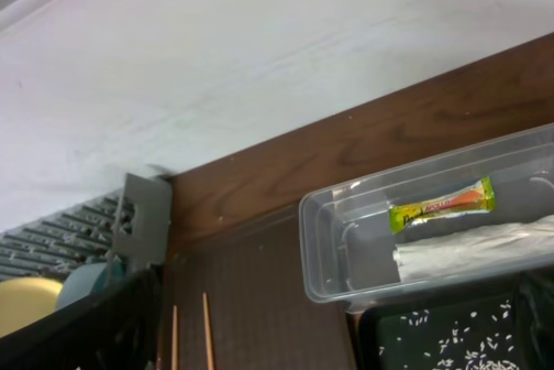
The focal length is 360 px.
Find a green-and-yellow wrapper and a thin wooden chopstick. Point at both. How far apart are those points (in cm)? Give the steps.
Green-and-yellow wrapper: pixel (471, 199), depth ≈ 44.5 cm
Thin wooden chopstick: pixel (207, 315), depth ≈ 54.7 cm
Difference across the image ≈ 41.1 cm
Depth difference = 54.7 − 44.5 = 10.2 cm
Distance = √(difference across the image² + depth difference²) = √(41.1² + 10.2²) = 42.3 cm
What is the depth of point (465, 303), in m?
0.417
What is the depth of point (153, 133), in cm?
60.1
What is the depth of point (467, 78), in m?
0.550
